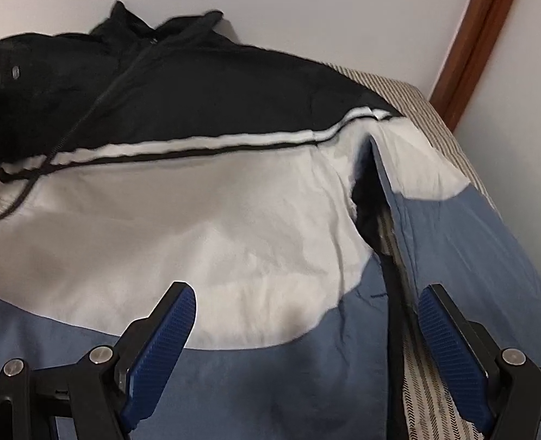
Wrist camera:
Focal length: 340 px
how far past the spot at pixel (263, 306) is the spot at pixel (201, 106), depth-wise
roughly 159 mm

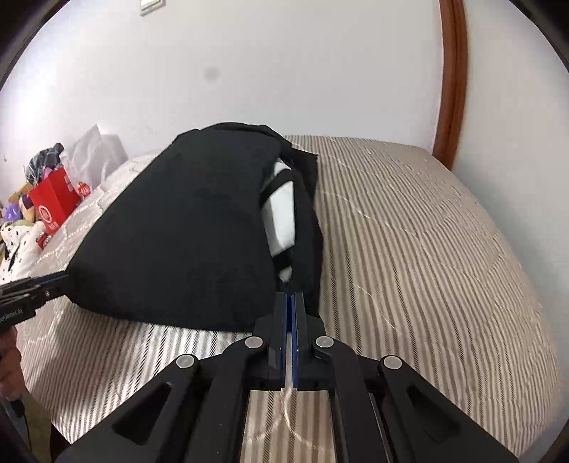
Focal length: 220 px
how far past the spot at pixel (287, 55) is the spot at pixel (142, 113), depth-wise
roughly 82 mm

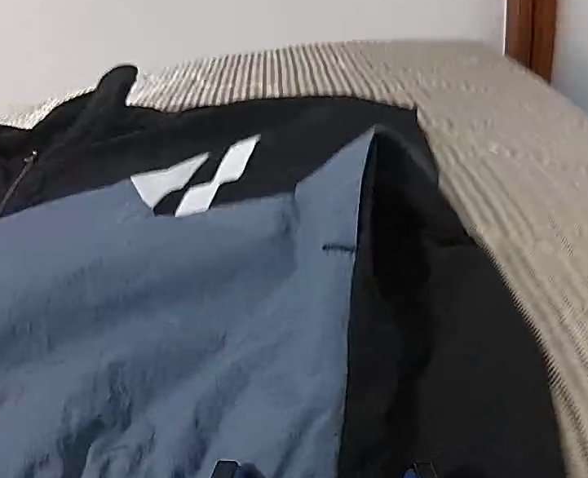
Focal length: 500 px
how far past the spot at pixel (224, 401) is the spot at pixel (581, 180), depth-wise
roughly 152 mm

